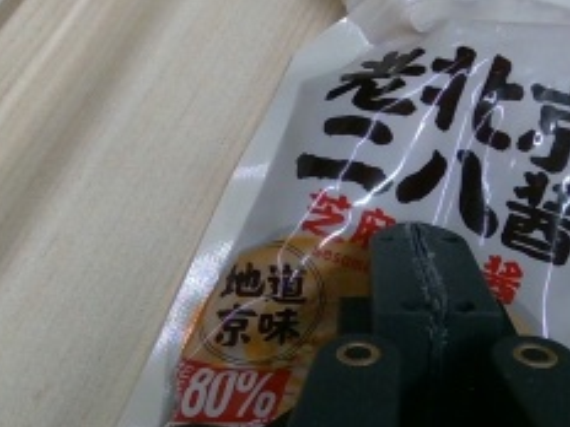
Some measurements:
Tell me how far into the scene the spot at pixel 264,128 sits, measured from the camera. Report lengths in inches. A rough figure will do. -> That's 5 in.
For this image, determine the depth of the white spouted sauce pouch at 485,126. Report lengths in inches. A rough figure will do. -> Estimated at 4 in.
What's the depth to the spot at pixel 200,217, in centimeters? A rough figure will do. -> Somewhere near 12 cm.
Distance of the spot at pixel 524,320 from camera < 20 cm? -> Yes
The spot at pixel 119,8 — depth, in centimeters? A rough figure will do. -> 14 cm, roughly.
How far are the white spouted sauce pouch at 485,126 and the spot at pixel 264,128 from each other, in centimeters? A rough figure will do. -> About 5 cm, straight-line.
